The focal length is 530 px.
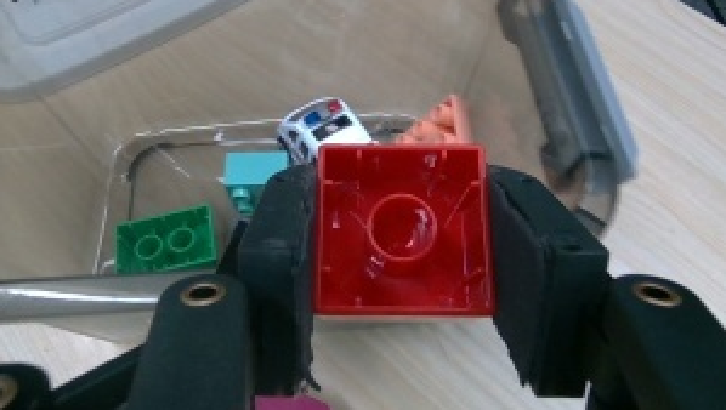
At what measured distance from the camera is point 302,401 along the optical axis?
22.3cm

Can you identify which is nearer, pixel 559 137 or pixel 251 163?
pixel 559 137

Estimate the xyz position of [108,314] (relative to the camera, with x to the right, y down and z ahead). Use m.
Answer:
(-0.070, 0.030, 0.144)

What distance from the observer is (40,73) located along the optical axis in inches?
9.68

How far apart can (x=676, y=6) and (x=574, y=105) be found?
27.8 centimetres

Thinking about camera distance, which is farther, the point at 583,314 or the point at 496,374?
the point at 496,374

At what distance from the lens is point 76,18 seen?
0.788 ft

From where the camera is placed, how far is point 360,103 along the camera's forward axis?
0.33m

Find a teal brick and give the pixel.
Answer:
(253, 173)

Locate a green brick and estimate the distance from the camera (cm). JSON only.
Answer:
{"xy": [161, 238], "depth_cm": 25.9}

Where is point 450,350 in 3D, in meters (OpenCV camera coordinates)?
(0.043, 0.071, 0.264)

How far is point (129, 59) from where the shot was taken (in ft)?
0.89

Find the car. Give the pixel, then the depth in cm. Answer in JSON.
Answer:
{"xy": [326, 122], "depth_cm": 26.9}

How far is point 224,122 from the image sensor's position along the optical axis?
0.32 meters

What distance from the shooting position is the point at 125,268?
254 mm

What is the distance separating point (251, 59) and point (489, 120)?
0.443 feet

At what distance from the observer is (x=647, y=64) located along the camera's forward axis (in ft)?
1.15

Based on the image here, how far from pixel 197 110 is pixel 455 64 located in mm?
157

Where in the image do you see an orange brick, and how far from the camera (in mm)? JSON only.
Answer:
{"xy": [438, 124], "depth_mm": 259}

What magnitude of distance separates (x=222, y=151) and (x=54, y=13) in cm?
11.1

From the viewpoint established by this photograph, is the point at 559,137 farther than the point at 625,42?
No

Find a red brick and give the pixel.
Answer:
[401,231]
